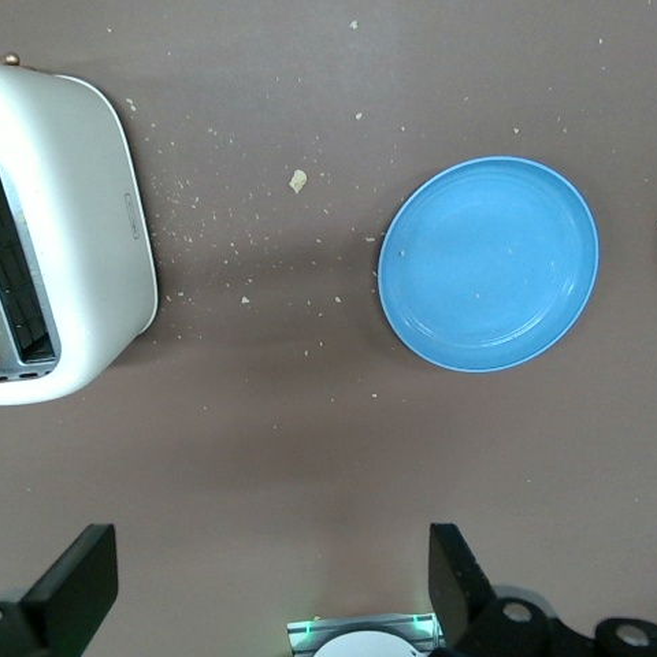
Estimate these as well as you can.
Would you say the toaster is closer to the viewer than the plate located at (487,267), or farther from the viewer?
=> closer
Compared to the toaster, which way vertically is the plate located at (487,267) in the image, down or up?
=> down
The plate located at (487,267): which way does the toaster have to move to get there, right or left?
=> right
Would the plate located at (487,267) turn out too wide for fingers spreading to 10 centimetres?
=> yes
